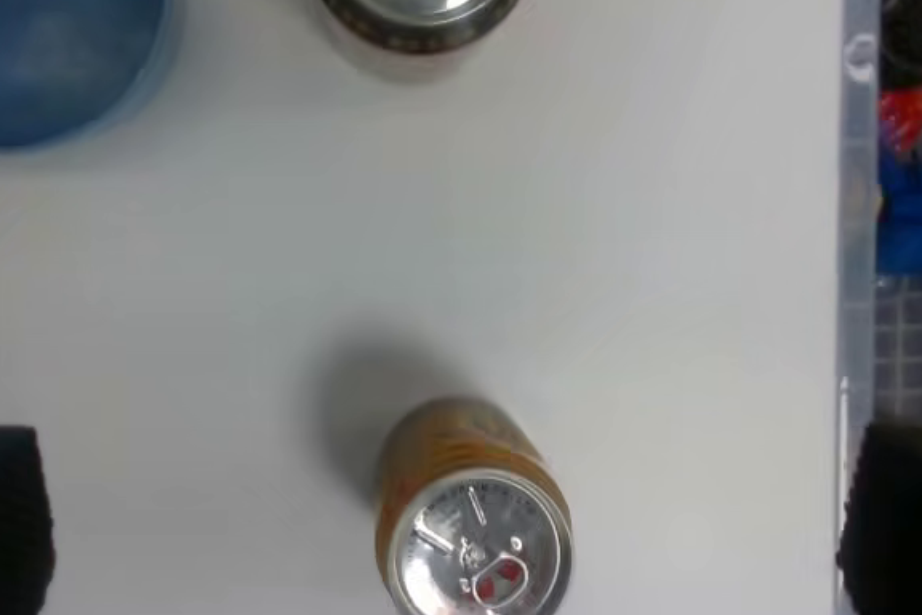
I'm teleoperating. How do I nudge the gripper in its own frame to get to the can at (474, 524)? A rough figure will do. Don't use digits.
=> Right: zero inches, down: five inches, forward: six inches.
